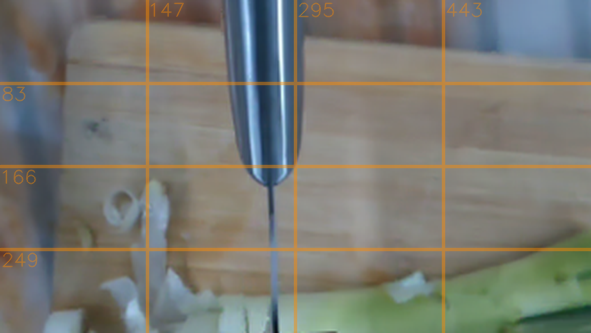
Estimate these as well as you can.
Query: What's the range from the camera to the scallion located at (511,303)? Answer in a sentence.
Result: The distance between the lens and the scallion located at (511,303) is 0.329 meters.
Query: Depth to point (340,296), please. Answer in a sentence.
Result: The distance from the camera to point (340,296) is 0.333 meters.
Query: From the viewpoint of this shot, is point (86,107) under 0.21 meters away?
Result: nope
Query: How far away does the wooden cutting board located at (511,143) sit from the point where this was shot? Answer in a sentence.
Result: The wooden cutting board located at (511,143) sits 0.332 meters from the camera.
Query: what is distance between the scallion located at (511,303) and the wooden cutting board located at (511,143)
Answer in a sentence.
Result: A string stretched from the scallion located at (511,303) to the wooden cutting board located at (511,143) would measure 0.065 meters.
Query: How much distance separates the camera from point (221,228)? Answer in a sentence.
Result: The distance between the camera and point (221,228) comes out to 0.332 meters.
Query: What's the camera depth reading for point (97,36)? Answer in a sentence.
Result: From the lens, point (97,36) is about 0.321 meters away.
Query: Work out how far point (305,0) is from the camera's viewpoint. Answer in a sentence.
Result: Point (305,0) is at a depth of 0.337 meters.
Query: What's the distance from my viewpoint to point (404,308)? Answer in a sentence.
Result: In camera coordinates, point (404,308) has a depth of 0.327 meters.
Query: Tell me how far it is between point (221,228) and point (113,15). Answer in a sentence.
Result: The estimated distance from point (113,15) to point (221,228) is 0.100 meters.
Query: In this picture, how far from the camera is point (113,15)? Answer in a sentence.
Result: The z-distance from the camera to point (113,15) is 0.335 meters.
